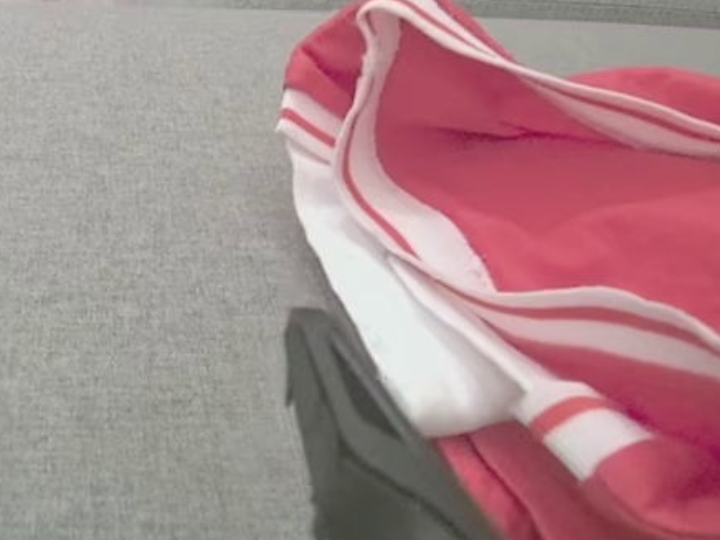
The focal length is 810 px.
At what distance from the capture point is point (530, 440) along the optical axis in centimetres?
17.6

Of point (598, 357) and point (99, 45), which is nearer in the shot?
point (598, 357)

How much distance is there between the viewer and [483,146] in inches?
9.29

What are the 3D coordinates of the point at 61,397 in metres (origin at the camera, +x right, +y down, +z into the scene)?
(-0.066, 0.029, 0.174)

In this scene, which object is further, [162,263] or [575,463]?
[162,263]

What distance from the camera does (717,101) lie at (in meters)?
0.24

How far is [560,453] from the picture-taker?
0.532 feet

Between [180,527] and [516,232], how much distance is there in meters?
0.11

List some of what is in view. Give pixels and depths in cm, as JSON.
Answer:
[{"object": "jersey", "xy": [717, 253], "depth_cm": 20.2}]

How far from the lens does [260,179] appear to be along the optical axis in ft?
0.84

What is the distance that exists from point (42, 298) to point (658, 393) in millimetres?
136

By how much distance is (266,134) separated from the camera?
0.926 feet

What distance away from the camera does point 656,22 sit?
2.251 ft

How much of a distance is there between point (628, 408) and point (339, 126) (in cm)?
10.4

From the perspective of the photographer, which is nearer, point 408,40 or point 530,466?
point 530,466

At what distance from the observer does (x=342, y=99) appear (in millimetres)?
233

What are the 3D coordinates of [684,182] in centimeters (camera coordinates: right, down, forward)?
(7.5, -2.1, 22.2)

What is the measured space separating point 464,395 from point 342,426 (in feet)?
0.29
